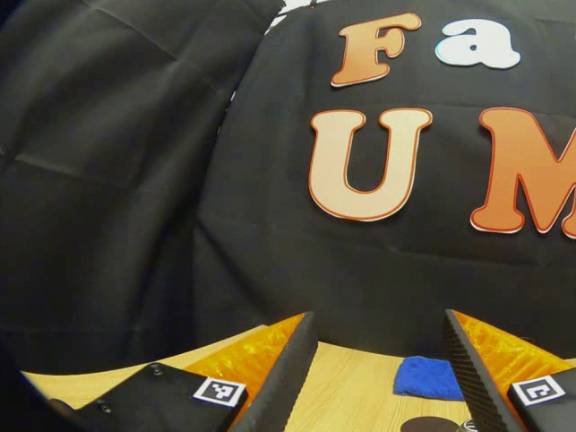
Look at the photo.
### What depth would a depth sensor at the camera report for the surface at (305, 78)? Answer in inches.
About 30.2 inches.

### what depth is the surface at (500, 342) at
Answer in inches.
About 3.4 inches.

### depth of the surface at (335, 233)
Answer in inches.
About 25.0 inches.

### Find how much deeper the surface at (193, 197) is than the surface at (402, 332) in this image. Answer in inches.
About 9.7 inches.

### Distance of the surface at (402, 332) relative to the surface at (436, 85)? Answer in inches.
About 26.1 inches.

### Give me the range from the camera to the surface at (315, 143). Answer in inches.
About 27.2 inches.

